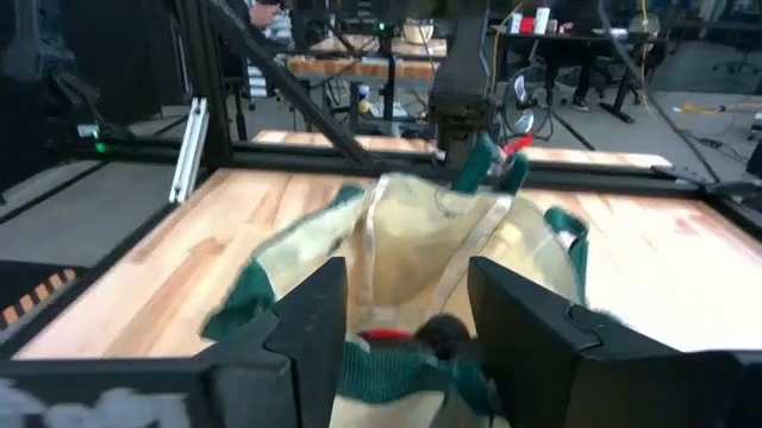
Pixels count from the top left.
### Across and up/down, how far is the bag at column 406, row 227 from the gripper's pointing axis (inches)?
0.3 inches to the right, then 1.7 inches down.

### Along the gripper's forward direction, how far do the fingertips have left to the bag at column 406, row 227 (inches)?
5.4 inches.

